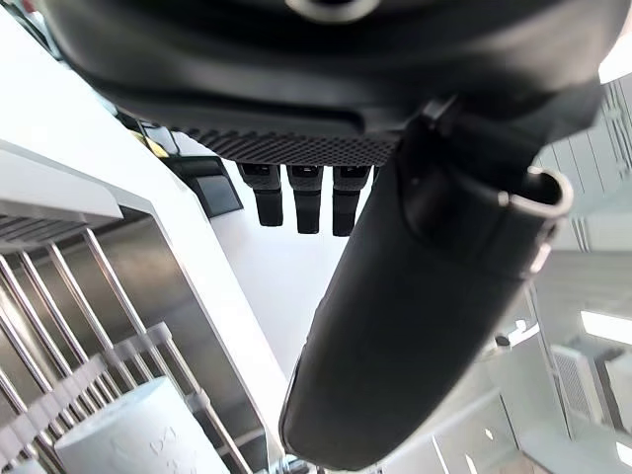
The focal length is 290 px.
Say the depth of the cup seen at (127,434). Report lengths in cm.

Roughly 19.7 cm.

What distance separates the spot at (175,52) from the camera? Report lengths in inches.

Maybe 1.5 in.

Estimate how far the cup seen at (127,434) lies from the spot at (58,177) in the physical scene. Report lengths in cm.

I get 20.0 cm.

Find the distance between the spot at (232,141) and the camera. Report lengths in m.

The spot at (232,141) sits about 0.073 m away.

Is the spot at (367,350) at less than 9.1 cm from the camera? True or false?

true

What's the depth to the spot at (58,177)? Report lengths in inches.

Roughly 9.1 in.

